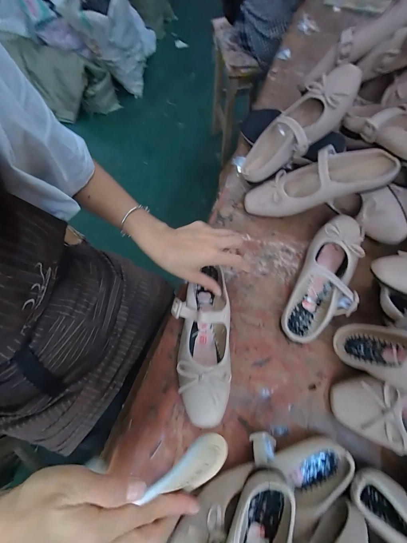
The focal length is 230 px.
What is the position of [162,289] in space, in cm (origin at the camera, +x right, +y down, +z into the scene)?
(-9.0, 3.9, 50.4)

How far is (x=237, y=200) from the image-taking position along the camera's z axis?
0.48 meters

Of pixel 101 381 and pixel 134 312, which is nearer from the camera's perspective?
pixel 101 381

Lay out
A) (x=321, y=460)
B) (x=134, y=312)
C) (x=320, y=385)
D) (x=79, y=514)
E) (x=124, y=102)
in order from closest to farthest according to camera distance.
(x=79, y=514), (x=321, y=460), (x=320, y=385), (x=134, y=312), (x=124, y=102)

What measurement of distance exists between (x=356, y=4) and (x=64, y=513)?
129.2 cm

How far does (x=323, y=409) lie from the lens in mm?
334

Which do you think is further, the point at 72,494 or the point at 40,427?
the point at 40,427

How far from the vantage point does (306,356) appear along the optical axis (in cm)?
36.3

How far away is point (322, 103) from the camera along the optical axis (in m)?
0.40

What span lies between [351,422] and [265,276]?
9.32 inches

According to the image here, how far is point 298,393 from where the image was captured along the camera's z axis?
1.129 ft

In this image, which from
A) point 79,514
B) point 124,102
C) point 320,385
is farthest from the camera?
point 124,102

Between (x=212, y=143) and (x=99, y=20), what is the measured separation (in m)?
0.96

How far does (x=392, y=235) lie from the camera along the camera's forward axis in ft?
1.31

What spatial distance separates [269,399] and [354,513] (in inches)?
5.53

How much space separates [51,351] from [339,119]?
1.946 ft

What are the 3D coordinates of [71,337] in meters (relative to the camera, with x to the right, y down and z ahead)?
(-0.205, 0.102, 0.360)

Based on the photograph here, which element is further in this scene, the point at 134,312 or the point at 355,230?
the point at 134,312

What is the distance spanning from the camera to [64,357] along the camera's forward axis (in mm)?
359

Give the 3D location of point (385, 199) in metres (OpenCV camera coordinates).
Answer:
(0.301, -0.120, 0.383)

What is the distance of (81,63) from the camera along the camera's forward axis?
4.849 ft

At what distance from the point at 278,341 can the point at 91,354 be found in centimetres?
31.8

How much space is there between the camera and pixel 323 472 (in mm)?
300
